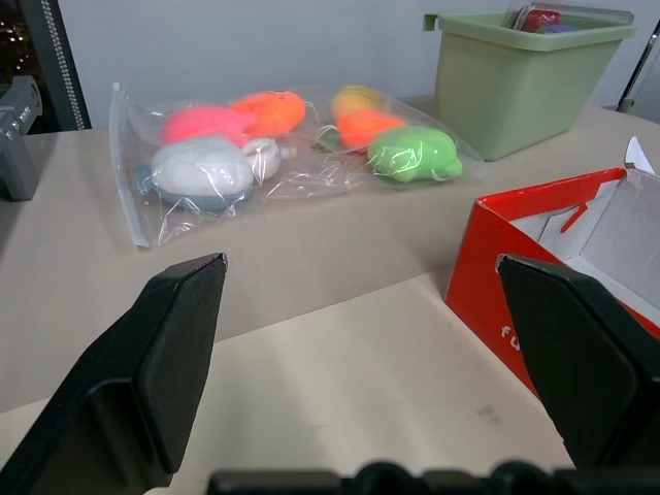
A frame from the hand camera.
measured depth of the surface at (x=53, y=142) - 42.7 centimeters
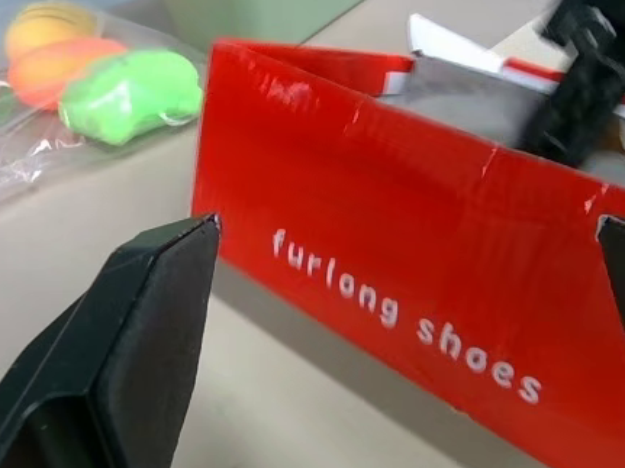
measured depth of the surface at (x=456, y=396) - 18.0 centimeters
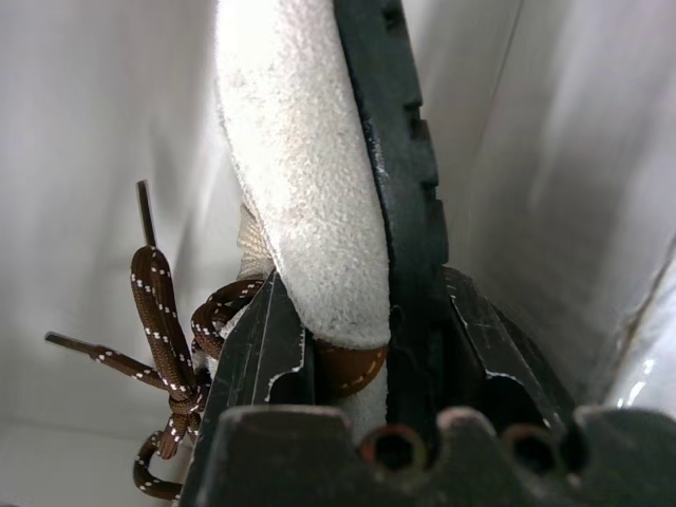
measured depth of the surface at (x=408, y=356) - 6.9 centimeters
